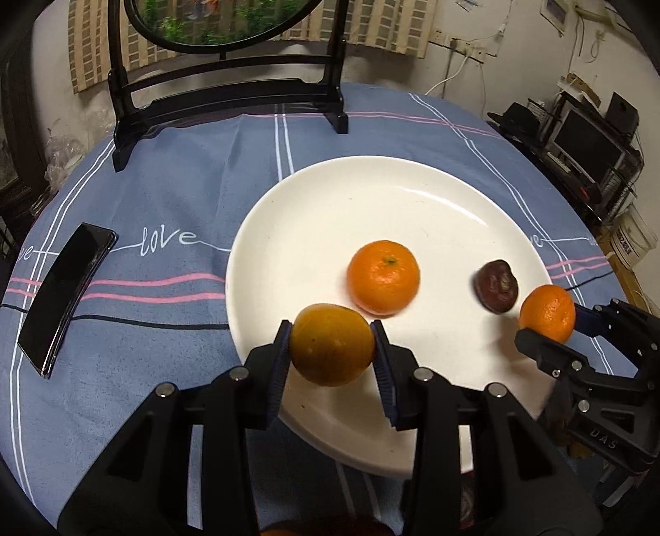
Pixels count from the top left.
* **range to pixel (236, 255) (mm):** 143
* **depth reading for pixel (318, 438) (mm):** 90
* **depth at pixel (209, 74) (mm):** 692
